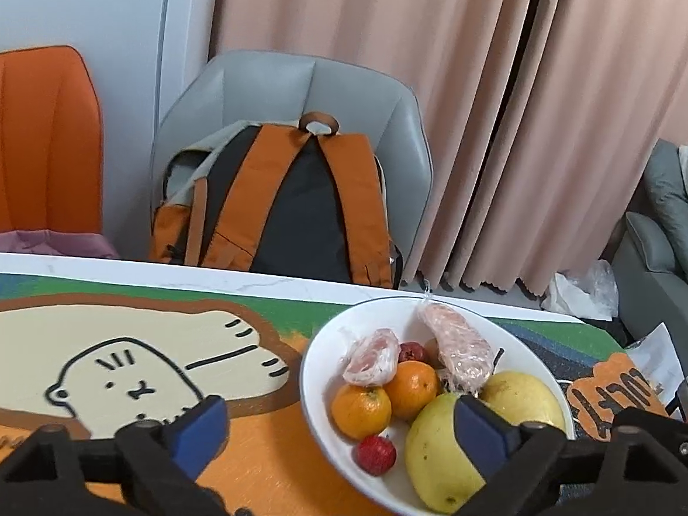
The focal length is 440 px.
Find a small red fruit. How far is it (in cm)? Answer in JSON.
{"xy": [374, 453], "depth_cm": 25.6}
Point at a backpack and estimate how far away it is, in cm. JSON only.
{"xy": [260, 197], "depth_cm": 60.2}
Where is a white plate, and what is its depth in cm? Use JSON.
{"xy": [325, 358], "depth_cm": 30.1}
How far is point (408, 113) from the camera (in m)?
0.688
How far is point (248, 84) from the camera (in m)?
0.678
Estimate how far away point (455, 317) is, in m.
0.345
